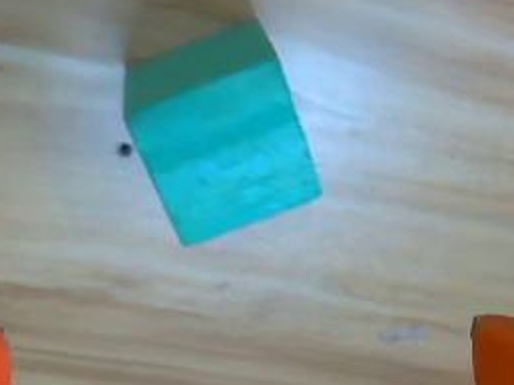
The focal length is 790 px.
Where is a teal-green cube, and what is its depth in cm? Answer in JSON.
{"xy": [210, 116], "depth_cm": 19.2}
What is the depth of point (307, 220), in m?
0.256
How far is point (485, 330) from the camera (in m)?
0.134
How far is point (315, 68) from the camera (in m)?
0.229
